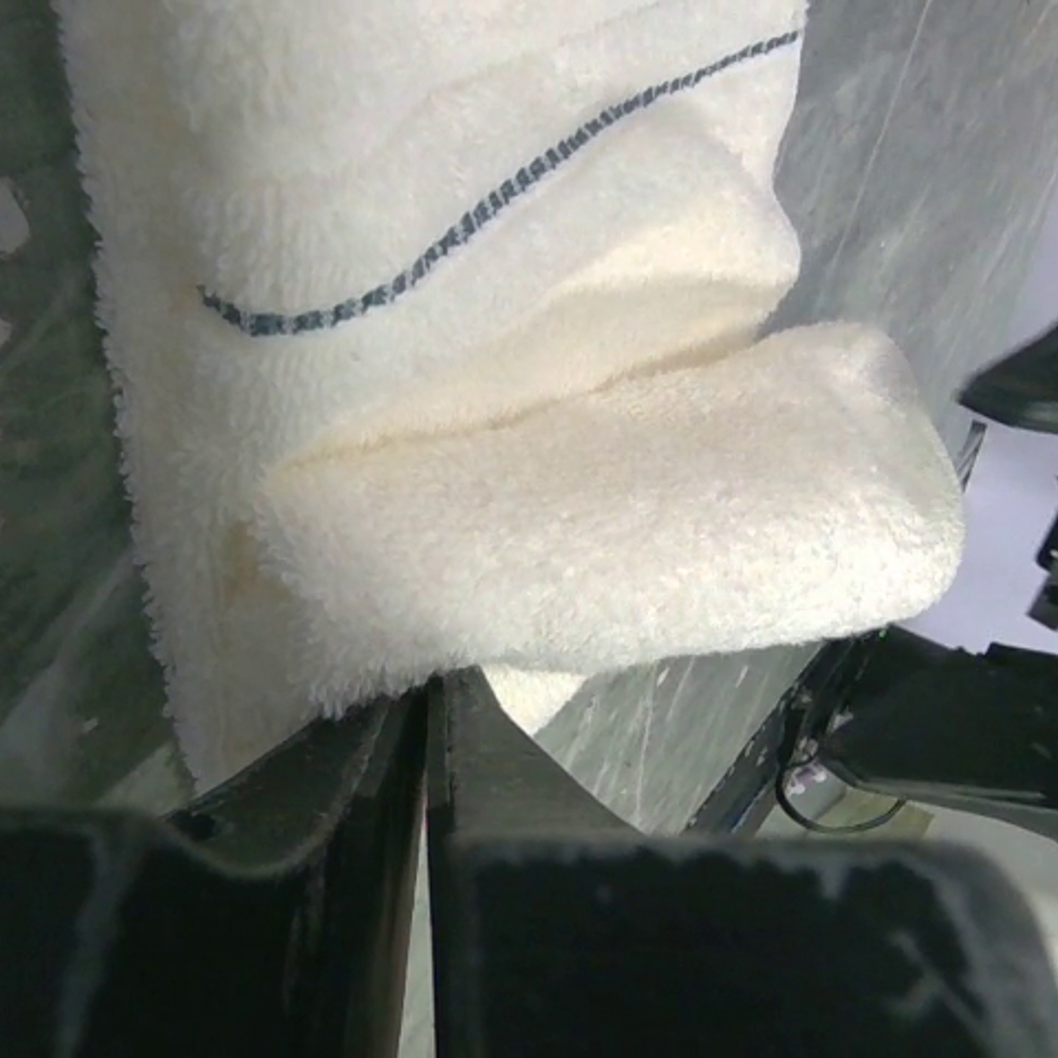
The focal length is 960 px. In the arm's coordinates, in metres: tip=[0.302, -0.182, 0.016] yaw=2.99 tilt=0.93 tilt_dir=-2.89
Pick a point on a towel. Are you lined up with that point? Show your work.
Towel: pixel (488, 452)
Spot straight below the gripper: (345, 604)
Gap right in the picture ≈ 0.011 m
Gap up in the picture ≈ 0.031 m
Picture right, in the arm's axes = (cos(yaw), sin(yaw)) = (cos(2.99), sin(2.99)) = (-0.989, 0.151)
Picture up, in the arm's axes = (-sin(yaw), cos(yaw)) = (-0.151, -0.989)
Move = gap right · picture right + gap up · picture up = 0.011 · (-0.989, 0.151) + 0.031 · (-0.151, -0.989) = (-0.016, -0.029) m
Target = tip + move = (0.302, -0.182) + (-0.016, -0.029) = (0.286, -0.211) m
Length of the move = √((-0.016)² + (-0.029)²) = 0.033 m
Lined up (within 0.02 m)? 0.033 ≥ 0.02, so no
